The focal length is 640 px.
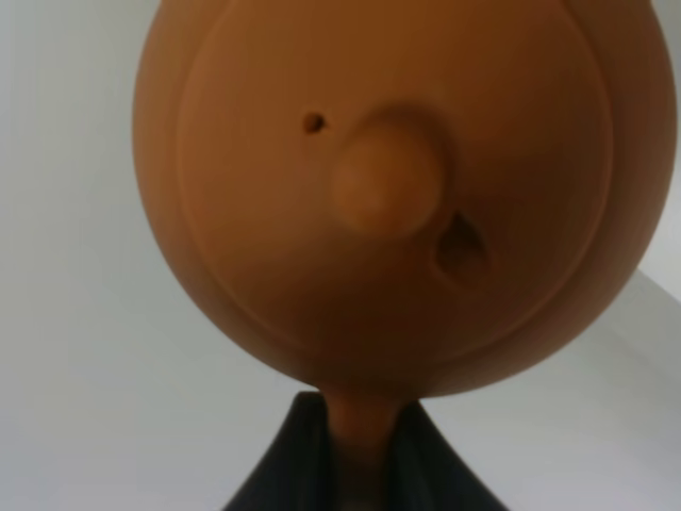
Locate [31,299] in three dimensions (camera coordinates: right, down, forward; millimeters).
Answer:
(-152, 20, 316)

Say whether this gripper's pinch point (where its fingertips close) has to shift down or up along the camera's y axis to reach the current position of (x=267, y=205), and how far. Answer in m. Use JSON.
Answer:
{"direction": "up", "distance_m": 0.038}

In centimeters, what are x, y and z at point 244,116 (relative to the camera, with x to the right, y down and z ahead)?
(-1.4, -2.0, 9.0)

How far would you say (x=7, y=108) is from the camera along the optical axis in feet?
1.071

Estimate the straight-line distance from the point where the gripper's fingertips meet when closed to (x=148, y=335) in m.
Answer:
0.210

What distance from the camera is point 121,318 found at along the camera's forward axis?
313mm

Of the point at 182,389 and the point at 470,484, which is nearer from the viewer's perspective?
the point at 470,484

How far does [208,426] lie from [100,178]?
13.1cm

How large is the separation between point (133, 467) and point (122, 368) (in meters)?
0.047

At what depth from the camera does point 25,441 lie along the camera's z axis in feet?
1.037

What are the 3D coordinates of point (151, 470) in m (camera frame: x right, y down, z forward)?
(-0.092, 0.100, 0.308)

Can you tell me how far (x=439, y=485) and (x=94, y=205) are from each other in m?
0.276

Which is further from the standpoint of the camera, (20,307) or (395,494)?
(20,307)

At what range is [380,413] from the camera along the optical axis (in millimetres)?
103

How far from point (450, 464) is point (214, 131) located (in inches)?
2.29

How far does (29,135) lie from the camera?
325 millimetres

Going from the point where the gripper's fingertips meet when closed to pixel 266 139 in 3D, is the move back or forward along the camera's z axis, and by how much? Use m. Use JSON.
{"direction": "back", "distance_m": 0.034}

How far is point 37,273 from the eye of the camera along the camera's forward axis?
1.047 ft

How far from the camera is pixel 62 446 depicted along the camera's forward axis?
0.313 meters

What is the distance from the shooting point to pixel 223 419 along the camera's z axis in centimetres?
30.5

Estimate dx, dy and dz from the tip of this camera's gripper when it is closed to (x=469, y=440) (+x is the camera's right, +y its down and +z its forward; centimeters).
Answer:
(5.5, 5.5, 18.1)

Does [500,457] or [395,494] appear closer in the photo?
[395,494]

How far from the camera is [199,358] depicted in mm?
306
